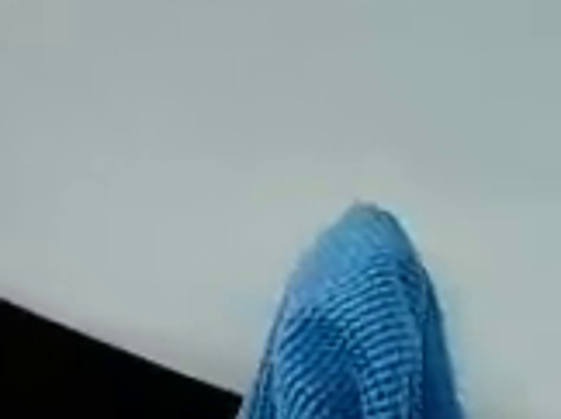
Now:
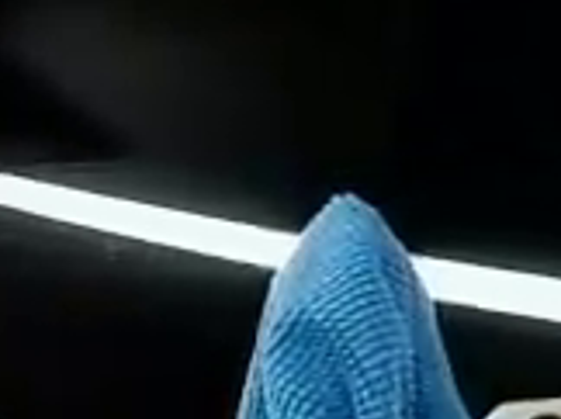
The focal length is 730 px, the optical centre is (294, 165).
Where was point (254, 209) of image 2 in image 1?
out of view
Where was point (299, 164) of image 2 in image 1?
out of view
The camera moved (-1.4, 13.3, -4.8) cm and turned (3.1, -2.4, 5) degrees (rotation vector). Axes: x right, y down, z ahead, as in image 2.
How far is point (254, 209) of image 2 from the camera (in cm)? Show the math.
Same point in image 1: out of view, so can't triangulate
Depth ≈ 15.7 cm
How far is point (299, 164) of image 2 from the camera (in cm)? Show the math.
Same point in image 1: out of view, so can't triangulate
Depth ≈ 15.8 cm
